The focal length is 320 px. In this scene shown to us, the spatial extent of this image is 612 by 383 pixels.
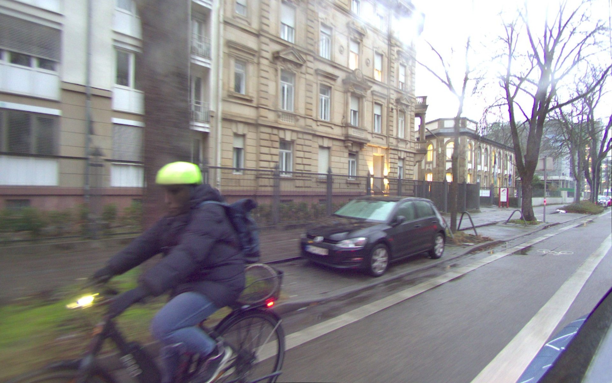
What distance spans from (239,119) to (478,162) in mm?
32733

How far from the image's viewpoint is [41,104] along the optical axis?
35.9ft

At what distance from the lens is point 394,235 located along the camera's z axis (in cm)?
607

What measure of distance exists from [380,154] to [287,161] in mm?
9845

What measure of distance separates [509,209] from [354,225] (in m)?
25.4

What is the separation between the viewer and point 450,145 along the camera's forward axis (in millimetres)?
36558

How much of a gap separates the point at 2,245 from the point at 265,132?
12.4 meters

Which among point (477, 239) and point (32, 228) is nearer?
point (32, 228)

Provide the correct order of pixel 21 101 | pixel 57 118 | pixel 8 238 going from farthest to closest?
pixel 57 118, pixel 21 101, pixel 8 238

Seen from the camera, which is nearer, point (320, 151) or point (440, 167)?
point (320, 151)

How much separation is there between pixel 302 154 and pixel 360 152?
19.0ft

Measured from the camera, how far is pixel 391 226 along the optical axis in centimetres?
647

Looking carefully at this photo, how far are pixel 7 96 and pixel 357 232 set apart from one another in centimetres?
1215

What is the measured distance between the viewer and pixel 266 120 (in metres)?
16.9

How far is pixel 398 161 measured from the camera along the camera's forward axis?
2595cm

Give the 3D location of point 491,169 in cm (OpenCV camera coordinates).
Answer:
(2487, -229, 4153)

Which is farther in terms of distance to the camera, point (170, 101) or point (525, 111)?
point (525, 111)

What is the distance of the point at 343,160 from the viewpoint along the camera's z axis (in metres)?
21.6

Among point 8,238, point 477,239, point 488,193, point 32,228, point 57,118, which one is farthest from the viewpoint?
point 488,193

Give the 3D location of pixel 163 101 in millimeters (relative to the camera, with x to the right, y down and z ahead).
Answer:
(-1620, -970, 3693)

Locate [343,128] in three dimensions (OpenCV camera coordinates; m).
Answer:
(2.83, -3.86, 21.55)

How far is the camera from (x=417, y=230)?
670cm

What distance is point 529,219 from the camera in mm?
15936
